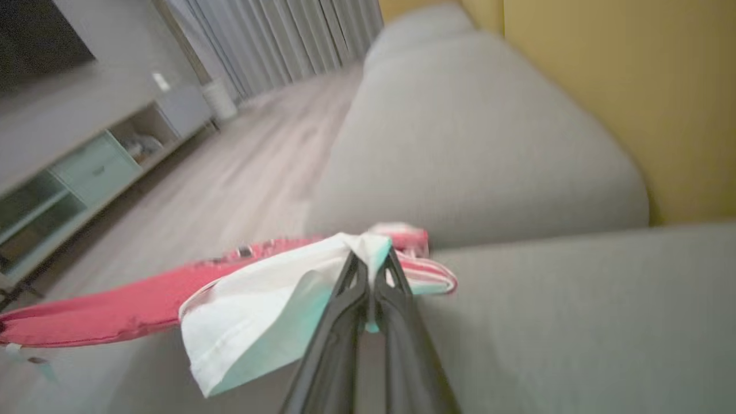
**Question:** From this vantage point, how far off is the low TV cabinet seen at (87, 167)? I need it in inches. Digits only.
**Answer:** 66

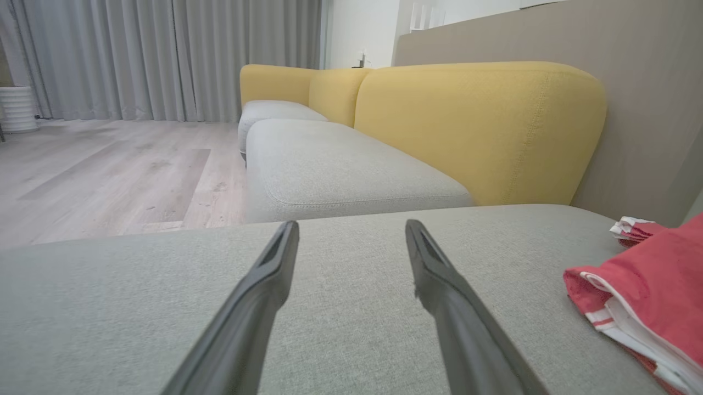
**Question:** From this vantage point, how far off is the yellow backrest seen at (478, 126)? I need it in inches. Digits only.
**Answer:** 30

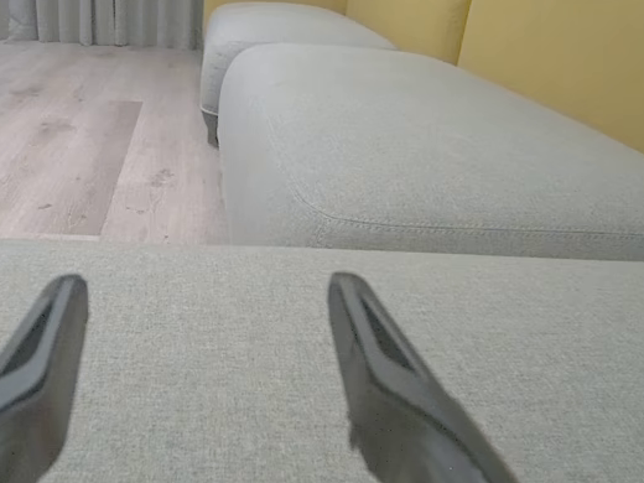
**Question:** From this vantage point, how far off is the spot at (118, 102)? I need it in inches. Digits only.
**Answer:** 89

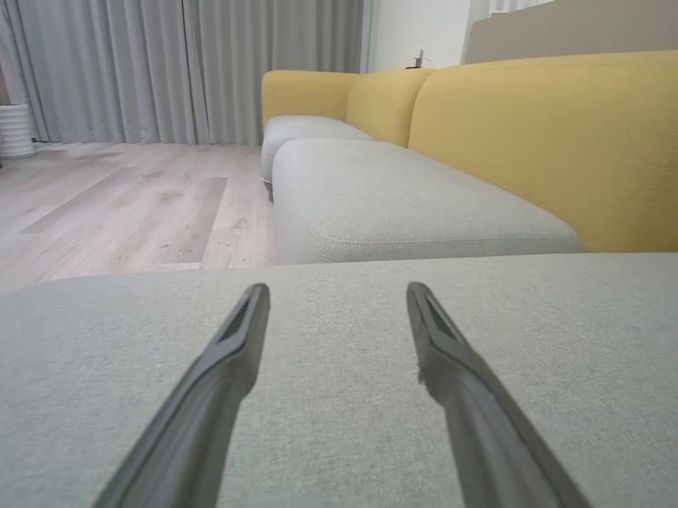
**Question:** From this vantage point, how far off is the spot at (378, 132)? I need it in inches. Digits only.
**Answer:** 76

